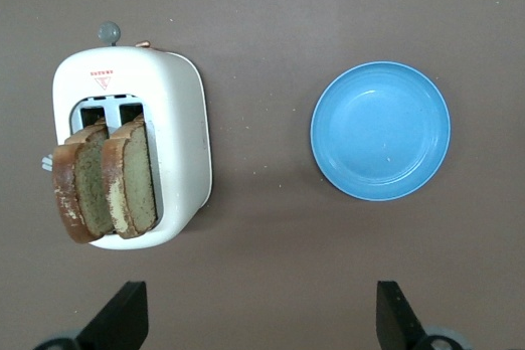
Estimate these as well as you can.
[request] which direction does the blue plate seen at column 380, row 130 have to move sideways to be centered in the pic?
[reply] Left
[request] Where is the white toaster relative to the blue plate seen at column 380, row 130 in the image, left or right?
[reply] Left
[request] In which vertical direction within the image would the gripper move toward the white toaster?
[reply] Up
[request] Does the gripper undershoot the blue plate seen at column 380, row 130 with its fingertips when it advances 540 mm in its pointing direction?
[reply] No
